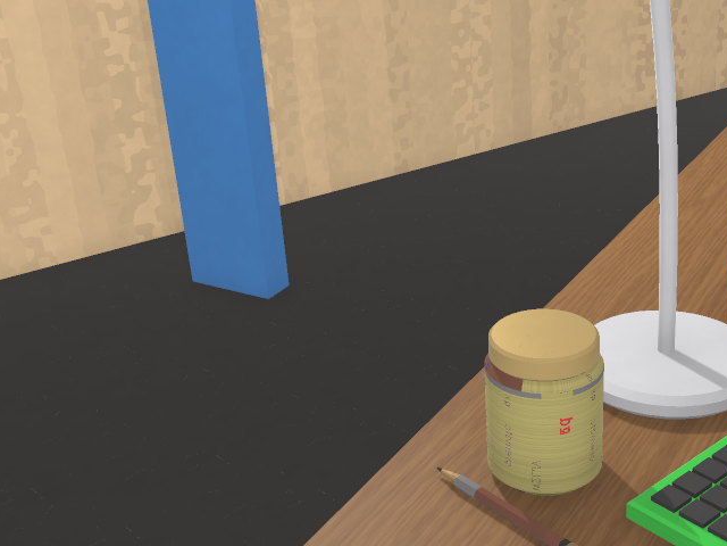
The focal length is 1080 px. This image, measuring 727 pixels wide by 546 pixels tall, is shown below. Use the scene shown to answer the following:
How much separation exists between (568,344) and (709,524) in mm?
124

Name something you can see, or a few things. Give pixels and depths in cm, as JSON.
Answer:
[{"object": "jar", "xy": [544, 402], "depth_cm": 60.7}]

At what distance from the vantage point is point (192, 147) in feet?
9.357

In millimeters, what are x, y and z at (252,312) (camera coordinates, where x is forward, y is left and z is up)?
(2865, 294, -104)

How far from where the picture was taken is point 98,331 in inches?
111.57

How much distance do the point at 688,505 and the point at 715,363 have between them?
0.160 metres

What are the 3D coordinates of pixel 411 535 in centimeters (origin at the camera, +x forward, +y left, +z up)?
(61.9, -2.8, -15.1)

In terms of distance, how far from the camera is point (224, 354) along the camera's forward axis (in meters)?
2.667

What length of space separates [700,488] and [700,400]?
9.7cm

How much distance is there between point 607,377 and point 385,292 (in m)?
2.186

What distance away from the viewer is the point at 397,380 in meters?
2.487

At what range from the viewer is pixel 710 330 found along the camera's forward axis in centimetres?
77.0

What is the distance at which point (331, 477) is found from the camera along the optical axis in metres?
2.166

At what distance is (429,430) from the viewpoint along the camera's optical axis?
0.715m

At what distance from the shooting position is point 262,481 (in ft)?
7.122
